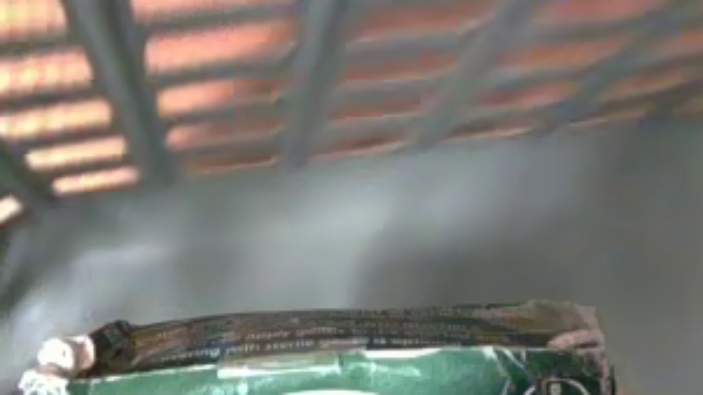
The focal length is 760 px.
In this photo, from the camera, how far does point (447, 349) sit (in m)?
0.076

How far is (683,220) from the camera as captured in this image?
0.246m

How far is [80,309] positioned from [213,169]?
5.6 centimetres

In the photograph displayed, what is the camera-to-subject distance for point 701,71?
0.645ft

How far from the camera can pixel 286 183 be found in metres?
0.218

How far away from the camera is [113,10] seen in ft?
0.372

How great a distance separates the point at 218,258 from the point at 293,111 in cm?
6.4

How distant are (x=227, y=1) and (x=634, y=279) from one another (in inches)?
6.76

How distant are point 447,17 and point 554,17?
2.3cm

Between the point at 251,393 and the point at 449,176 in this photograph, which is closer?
the point at 251,393

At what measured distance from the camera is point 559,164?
0.233 meters

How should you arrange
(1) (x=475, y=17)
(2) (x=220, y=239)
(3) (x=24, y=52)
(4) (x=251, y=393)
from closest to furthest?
(4) (x=251, y=393), (3) (x=24, y=52), (1) (x=475, y=17), (2) (x=220, y=239)

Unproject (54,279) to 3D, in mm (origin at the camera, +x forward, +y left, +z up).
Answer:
(209, 84, -23)

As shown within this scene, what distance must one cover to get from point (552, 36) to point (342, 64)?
43 mm

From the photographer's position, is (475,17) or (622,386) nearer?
(475,17)

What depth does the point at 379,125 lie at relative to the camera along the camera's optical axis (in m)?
0.192

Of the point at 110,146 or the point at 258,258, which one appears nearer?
the point at 110,146

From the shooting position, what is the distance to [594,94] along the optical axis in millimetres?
199

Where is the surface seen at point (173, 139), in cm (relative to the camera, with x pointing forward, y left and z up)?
(17.6, 4.1, 1.3)

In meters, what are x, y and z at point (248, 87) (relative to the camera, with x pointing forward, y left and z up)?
(0.155, 0.021, 0.022)

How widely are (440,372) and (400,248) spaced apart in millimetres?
151

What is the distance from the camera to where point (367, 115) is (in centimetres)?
18.4

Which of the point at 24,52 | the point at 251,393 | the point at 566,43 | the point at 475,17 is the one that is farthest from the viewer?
the point at 566,43
